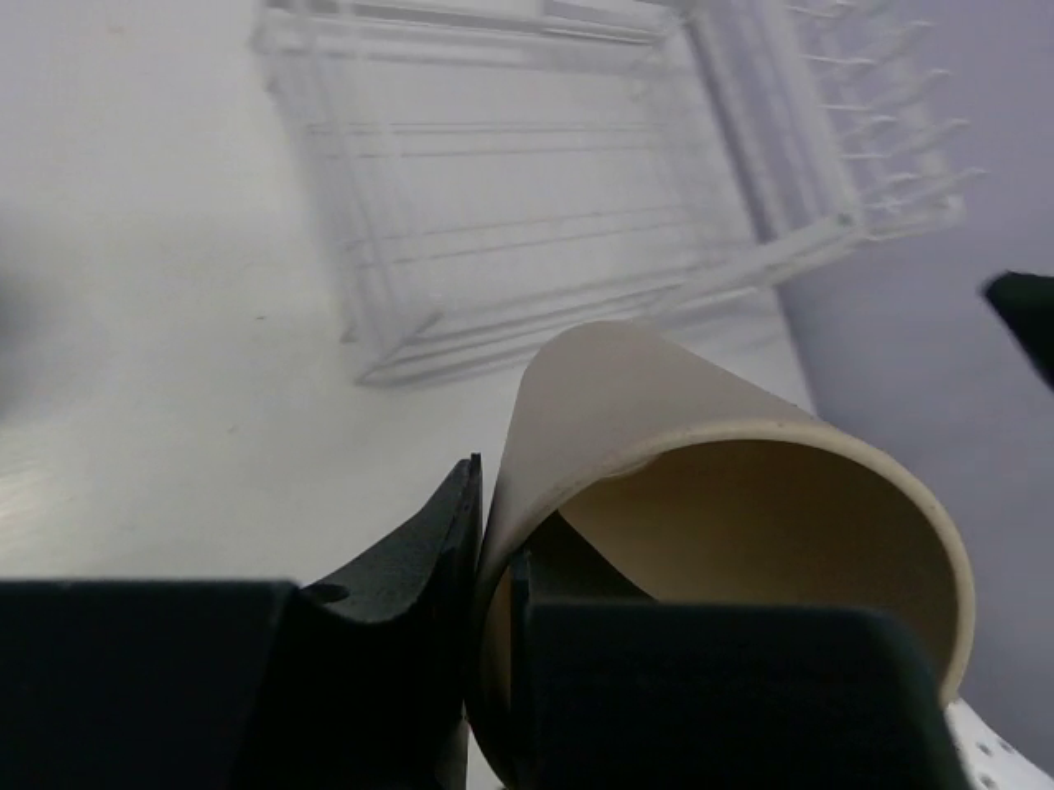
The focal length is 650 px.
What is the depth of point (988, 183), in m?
0.59
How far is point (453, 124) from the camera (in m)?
0.54
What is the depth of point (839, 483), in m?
0.14
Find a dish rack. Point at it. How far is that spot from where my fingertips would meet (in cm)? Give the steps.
Where the fingertips would meet: pixel (499, 475), depth ≈ 14.9 cm
Dish rack: pixel (529, 168), depth ≈ 57.7 cm
Forward = object depth - fingertip depth = 57.7 - 14.9 = 42.8 cm
Right of the fingertips ≈ 1.0 cm
Down from the fingertips ≈ -22.4 cm
Total distance = √(forward² + right² + down²) = √(42.8² + 1.0² + (-22.4)²) = 48.3 cm
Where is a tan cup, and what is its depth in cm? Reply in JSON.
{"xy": [718, 494], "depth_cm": 17.8}
